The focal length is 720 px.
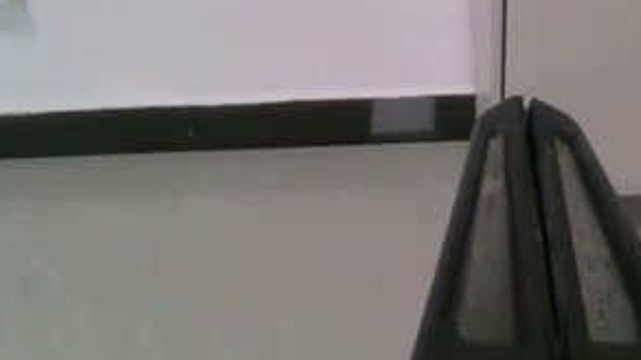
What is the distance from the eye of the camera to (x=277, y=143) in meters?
1.039

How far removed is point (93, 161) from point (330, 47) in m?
0.381

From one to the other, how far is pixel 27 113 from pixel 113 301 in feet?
1.046

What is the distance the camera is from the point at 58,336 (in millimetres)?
874

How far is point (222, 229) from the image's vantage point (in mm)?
952

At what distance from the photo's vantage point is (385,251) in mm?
885

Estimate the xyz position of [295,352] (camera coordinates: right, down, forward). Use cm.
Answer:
(-2.4, 18.8, 80.5)

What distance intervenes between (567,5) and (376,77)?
0.419 m

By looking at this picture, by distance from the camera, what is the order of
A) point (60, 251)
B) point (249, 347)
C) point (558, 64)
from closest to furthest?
point (558, 64), point (249, 347), point (60, 251)

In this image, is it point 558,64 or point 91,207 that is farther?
point 91,207

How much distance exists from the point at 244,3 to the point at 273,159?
22.4 cm

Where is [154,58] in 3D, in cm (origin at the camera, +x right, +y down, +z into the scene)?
(-21.1, -16.0, 98.6)

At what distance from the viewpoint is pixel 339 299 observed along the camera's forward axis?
2.776 ft

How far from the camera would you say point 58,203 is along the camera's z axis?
1028 mm

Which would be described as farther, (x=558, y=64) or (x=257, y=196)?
(x=257, y=196)

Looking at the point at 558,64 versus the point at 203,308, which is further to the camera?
the point at 203,308

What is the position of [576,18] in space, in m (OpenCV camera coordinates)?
(0.217, -0.138, 0.577)

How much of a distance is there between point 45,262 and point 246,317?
0.277 metres

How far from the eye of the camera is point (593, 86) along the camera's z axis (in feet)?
2.042

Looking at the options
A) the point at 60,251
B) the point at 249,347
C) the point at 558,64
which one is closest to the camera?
the point at 558,64

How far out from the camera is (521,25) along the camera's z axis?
23.04 inches

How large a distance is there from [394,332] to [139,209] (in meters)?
0.393

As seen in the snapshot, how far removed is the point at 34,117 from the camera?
1.055 metres
